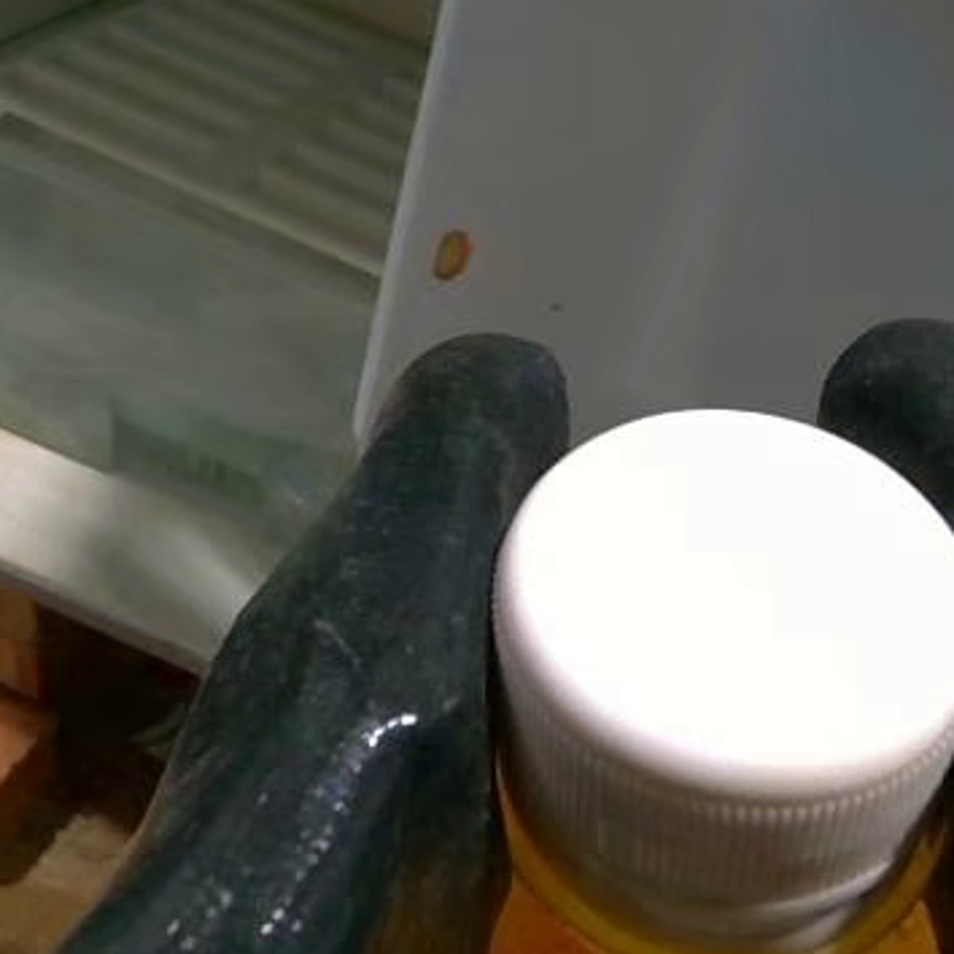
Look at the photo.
Input: open gripper how much for the white cap?
Output: about 1.1 inches
Input: Estimate the distance between the camera and the white cap.
Output: about 2.4 inches
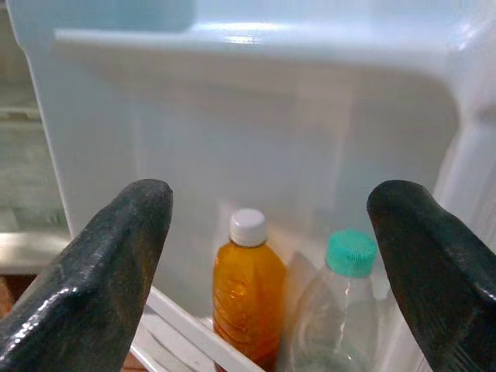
Input: Estimate the distance between the camera and the bottle at (249, 270).
Output: about 9.7 inches
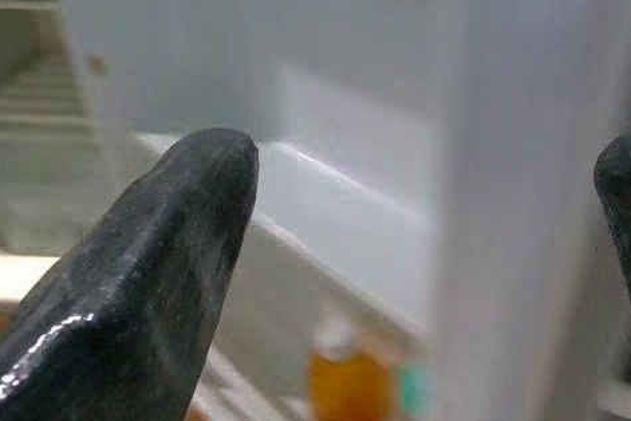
Input: Estimate the distance between the camera and the bottle at (348, 381).
Output: about 16.9 inches
